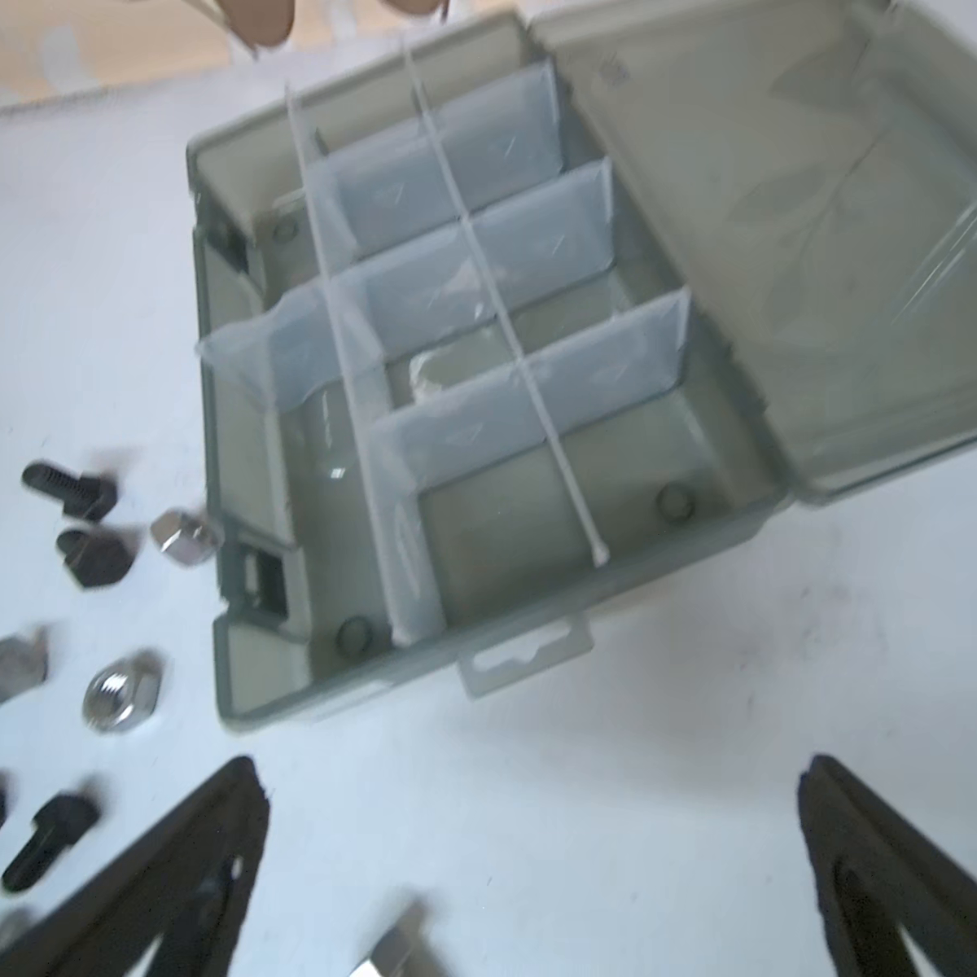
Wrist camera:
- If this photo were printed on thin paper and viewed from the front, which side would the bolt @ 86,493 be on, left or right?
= left
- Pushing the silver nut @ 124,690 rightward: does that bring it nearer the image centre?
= yes
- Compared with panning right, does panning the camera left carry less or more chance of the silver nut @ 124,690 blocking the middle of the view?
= more
